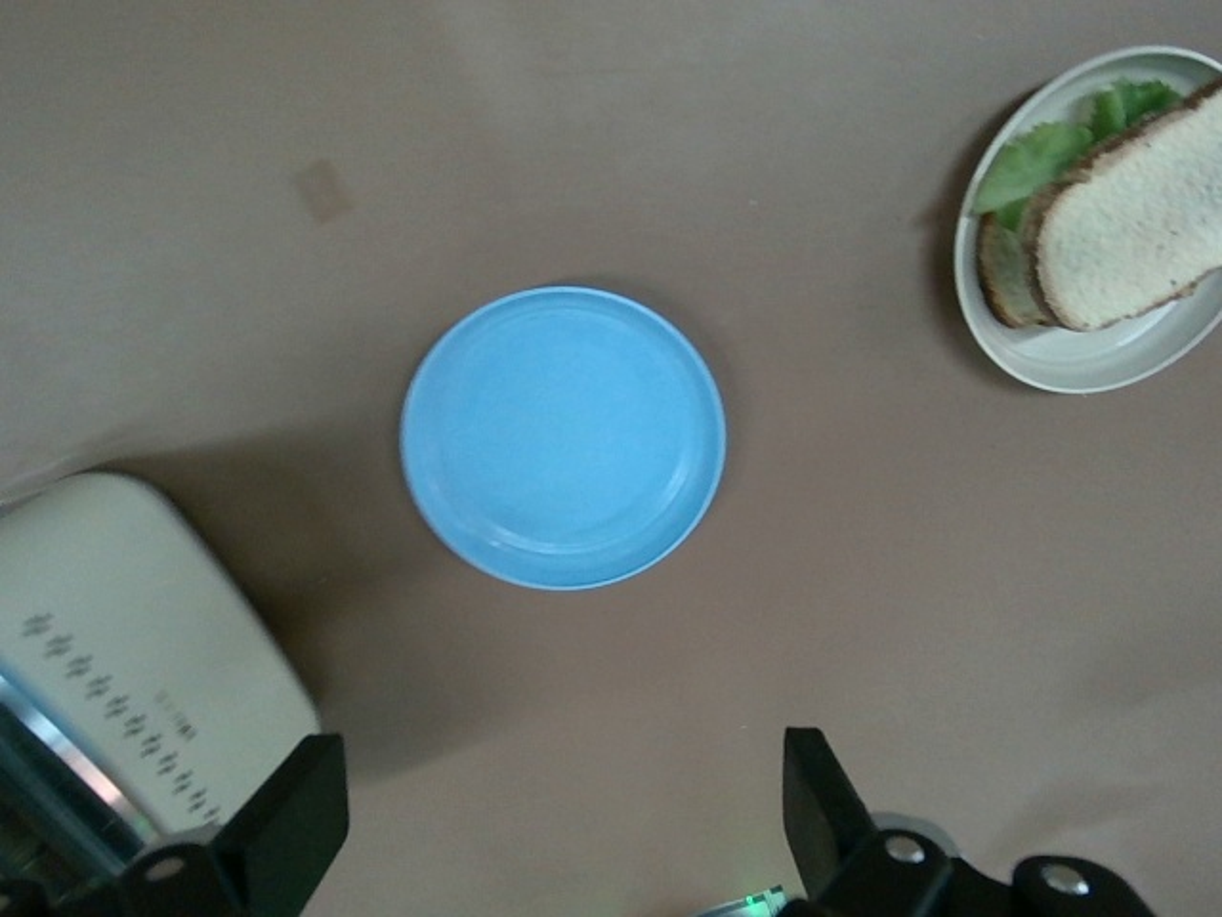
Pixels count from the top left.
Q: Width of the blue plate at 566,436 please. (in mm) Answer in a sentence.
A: The true width of the blue plate at 566,436 is 202 millimeters.
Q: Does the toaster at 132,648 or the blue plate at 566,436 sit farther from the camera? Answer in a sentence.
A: Comparing how far the toaster at 132,648 and the blue plate at 566,436 are from the camera, the farther is the blue plate.
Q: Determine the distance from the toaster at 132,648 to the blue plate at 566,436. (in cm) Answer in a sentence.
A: The distance separating the toaster at 132,648 and the blue plate at 566,436 is roughly 26.3 centimeters.
